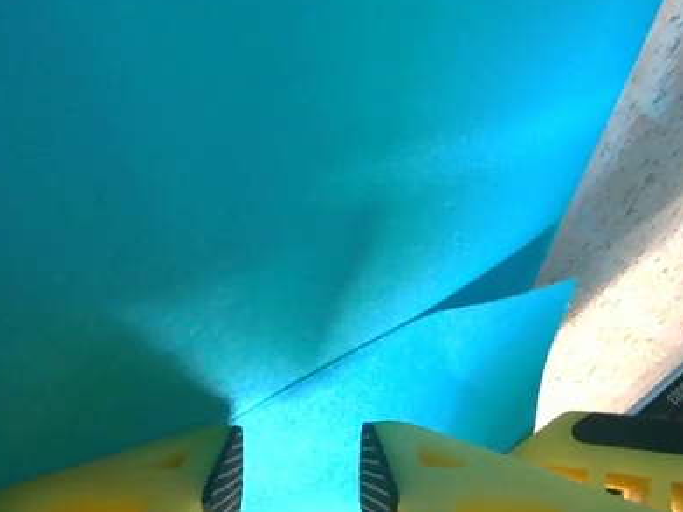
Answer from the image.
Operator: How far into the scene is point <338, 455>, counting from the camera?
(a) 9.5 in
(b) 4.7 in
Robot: b
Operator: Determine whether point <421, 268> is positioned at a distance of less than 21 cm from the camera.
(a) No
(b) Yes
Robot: b
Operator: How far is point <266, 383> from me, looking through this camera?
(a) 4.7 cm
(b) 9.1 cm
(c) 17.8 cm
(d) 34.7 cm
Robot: b
